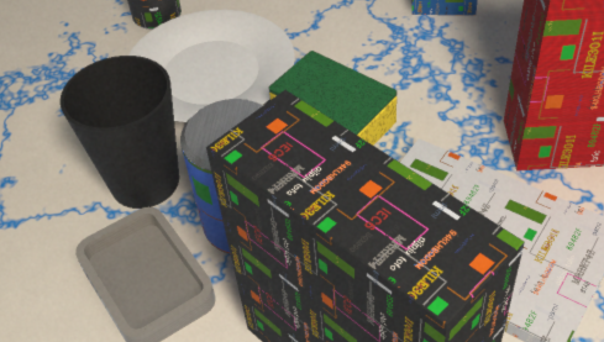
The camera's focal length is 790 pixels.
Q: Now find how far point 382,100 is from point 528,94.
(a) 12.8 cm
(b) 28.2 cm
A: (a) 12.8 cm
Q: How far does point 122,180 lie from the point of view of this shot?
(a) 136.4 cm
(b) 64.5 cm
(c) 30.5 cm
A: (b) 64.5 cm
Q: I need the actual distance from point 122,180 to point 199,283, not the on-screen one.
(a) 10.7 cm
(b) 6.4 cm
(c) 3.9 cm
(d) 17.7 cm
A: (a) 10.7 cm
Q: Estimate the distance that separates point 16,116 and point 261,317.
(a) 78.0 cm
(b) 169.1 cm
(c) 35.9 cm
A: (c) 35.9 cm
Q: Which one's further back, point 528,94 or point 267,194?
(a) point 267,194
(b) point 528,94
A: (b) point 528,94
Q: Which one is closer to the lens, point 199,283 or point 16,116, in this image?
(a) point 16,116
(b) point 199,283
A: (b) point 199,283
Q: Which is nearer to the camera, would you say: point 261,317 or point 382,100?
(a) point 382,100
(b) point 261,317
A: (b) point 261,317
